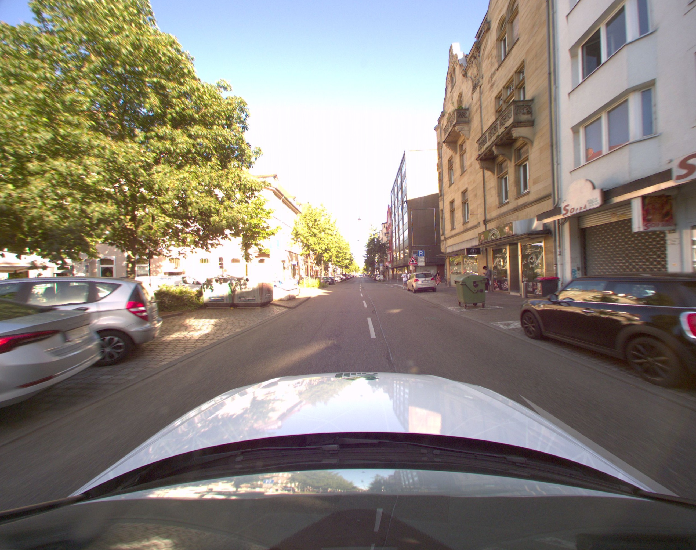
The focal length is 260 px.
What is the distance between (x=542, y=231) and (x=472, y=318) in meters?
5.81

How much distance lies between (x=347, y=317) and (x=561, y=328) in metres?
6.05

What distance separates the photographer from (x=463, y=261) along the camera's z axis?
2127cm

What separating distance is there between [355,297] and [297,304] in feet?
15.9

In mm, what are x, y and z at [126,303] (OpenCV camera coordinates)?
(-4206, 541, 4849)

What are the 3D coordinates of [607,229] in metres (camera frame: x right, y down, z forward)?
(9.96, -1.70, 10.19)

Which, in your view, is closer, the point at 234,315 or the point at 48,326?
the point at 48,326

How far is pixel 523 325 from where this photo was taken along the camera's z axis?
627 cm

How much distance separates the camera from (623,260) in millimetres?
10152

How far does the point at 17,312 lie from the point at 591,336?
25.3ft

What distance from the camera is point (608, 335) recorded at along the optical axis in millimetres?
4014

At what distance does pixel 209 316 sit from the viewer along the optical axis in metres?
10.0

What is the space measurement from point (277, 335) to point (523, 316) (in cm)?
607

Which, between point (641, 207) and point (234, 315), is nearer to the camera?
point (641, 207)

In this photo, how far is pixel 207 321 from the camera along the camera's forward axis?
9.05m

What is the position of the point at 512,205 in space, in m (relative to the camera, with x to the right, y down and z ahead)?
(8.64, -3.64, 14.10)

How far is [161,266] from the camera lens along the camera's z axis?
27987 mm

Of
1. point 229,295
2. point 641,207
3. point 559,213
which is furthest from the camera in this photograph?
point 229,295

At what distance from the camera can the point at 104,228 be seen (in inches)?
288

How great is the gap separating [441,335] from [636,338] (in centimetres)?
336

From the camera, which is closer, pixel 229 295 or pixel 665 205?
pixel 665 205

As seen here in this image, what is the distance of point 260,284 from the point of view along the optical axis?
1247 centimetres

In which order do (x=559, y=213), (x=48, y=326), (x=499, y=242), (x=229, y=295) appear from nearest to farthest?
(x=48, y=326) < (x=559, y=213) < (x=229, y=295) < (x=499, y=242)
